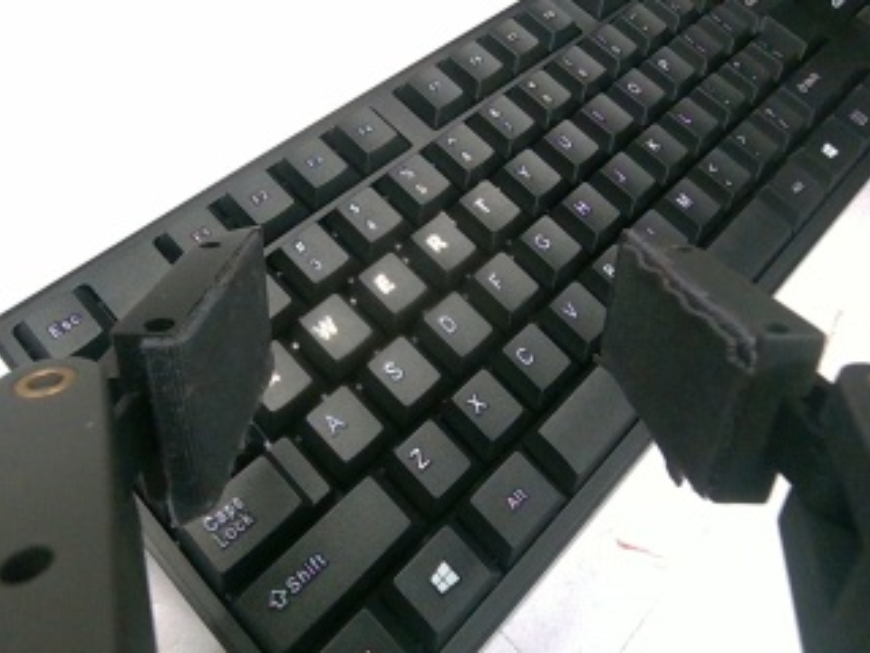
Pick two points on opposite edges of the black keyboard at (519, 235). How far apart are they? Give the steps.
True span ≈ 13.1 cm
Endpoints: (414, 65), (647, 443)
Span in the image = √((647 − 414)² + (443 − 65)²) = 444 px
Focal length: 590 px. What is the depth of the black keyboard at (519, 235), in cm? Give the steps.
Depth = focal length × true span ÷ span in the image = 590 × 13.1 ÷ 444 = 17.4 cm
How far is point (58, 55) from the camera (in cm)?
19.2
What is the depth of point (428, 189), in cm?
16.2
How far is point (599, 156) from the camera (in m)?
0.181
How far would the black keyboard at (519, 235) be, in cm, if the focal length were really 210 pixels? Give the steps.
Depth = focal length × true span ÷ span in the image = 210 × 13.1 ÷ 444 = 6.2 cm
